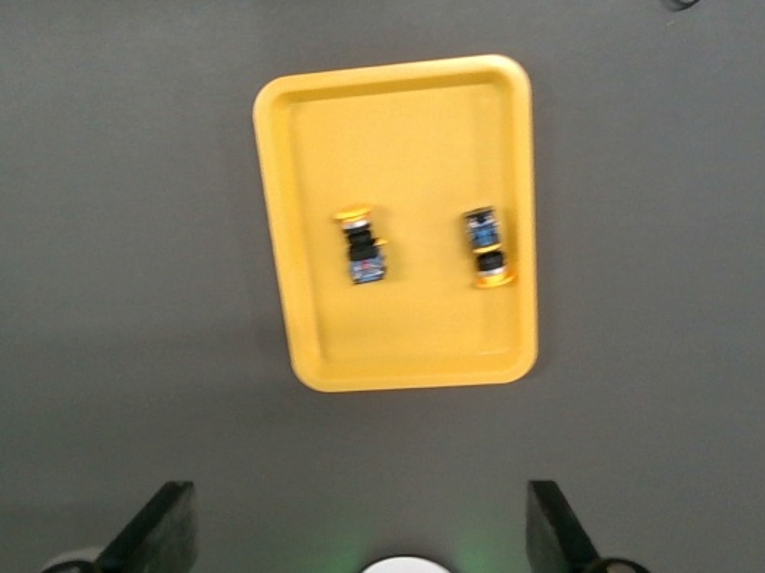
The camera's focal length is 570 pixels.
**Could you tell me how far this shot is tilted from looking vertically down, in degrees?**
17°

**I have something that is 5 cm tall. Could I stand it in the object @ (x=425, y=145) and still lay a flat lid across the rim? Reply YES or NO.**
NO

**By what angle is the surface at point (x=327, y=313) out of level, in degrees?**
1°

